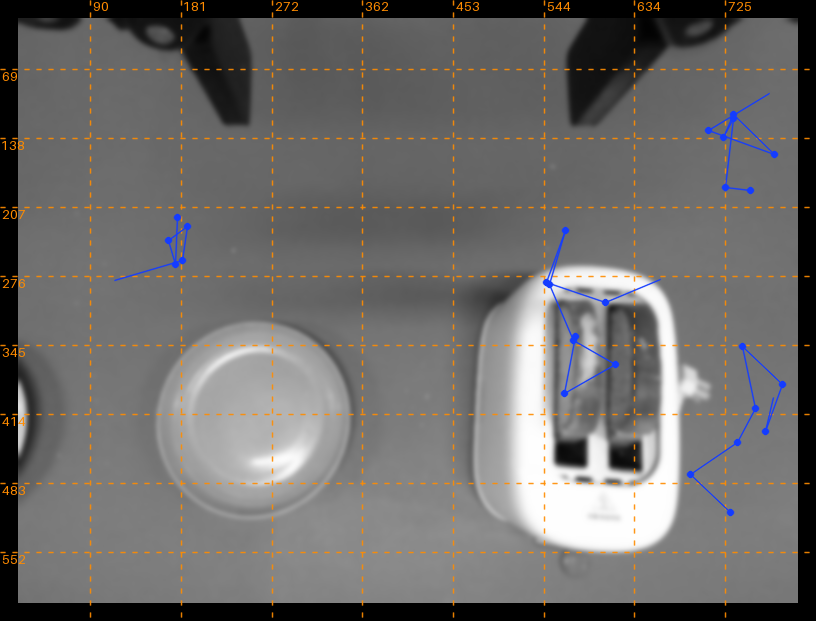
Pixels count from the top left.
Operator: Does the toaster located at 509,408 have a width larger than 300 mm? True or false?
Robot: False.
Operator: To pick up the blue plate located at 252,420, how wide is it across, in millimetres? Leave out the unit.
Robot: 198
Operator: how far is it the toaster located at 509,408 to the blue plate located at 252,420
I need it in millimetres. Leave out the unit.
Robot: 272
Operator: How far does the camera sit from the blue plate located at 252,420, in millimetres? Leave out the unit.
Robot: 562
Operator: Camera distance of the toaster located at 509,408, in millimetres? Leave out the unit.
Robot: 426
